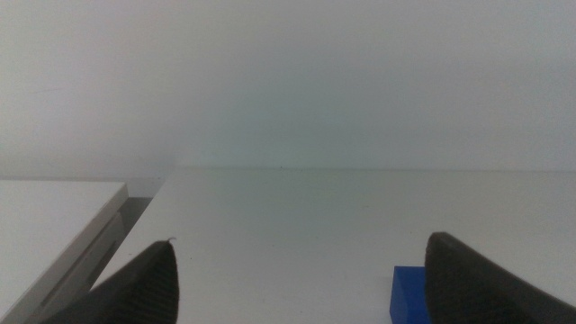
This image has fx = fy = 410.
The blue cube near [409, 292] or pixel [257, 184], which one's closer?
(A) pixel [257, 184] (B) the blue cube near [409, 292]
B
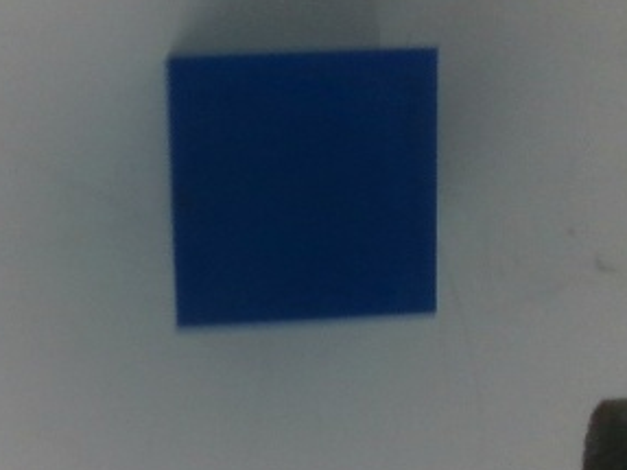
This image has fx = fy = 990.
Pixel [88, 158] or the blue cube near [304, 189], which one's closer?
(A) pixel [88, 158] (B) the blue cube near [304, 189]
B
